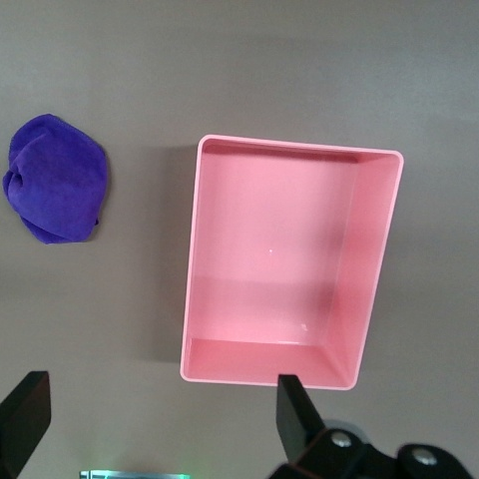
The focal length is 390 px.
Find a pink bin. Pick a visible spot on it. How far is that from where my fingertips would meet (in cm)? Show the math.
Where the fingertips would meet: at (167, 381), depth ≈ 16.4 cm
Pink bin: at (291, 217), depth ≈ 56.7 cm
Ahead = object depth - fingertip depth = 56.7 - 16.4 = 40.3 cm
Right of the fingertips ≈ 15.6 cm
Down from the fingertips ≈ -9.5 cm
Total distance = sqrt(ahead^2 + right^2 + down^2) = sqrt(40.3^2 + 15.6^2 + (-9.5)^2) = 44.2 cm
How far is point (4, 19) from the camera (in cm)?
49.6
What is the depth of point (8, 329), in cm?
60.9
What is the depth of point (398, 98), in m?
0.526
